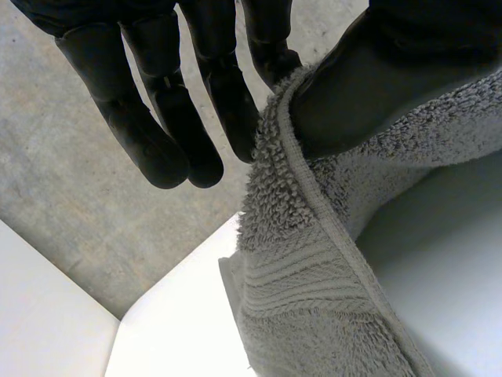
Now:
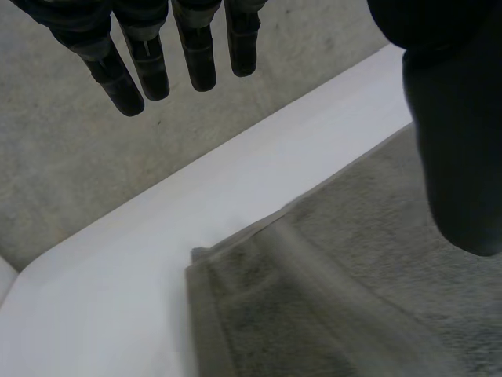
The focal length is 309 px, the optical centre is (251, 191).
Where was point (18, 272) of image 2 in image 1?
[119, 319]
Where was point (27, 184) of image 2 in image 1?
[116, 242]
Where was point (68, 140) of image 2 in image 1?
[143, 197]
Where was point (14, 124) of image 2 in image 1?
[100, 192]
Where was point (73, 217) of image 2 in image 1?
[157, 265]
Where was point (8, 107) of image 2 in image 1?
[93, 178]
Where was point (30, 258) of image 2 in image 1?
[127, 306]
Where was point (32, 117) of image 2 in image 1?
[112, 183]
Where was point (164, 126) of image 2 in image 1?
[223, 168]
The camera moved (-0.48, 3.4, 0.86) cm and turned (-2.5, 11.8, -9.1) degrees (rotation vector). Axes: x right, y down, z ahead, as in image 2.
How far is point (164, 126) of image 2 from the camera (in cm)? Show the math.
In image 1: (223, 168)
Lens distortion: small
Without the rotation = (223, 168) rotated by (2.5, -11.8, 9.1) degrees = (162, 144)
Disparity in y = 144 - 126 = 18 px
Pixels from centre = 144 - 191 = -47 px
Depth = (focal length × move down - pixels from centre × move ahead) / disparity = (309 × 3.4 - (-47) × 0.86) / 18 = (1050.6 - (-40.42)) / 18 = 1091.02 / 18 = 60.6 cm
